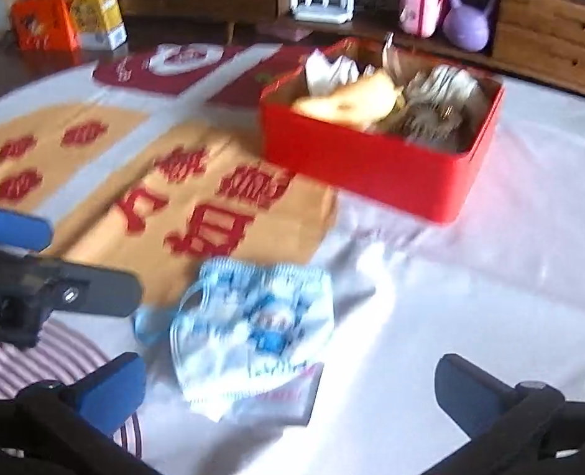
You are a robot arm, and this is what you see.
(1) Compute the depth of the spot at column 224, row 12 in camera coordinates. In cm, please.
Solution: Around 179.8 cm
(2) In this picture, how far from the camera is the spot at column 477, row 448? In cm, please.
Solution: Around 6.6 cm
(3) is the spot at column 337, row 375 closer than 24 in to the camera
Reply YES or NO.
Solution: YES
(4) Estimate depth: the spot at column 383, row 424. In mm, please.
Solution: Around 230 mm
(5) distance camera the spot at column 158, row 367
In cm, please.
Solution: Around 25.6 cm
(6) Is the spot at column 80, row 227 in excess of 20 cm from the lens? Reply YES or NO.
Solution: YES
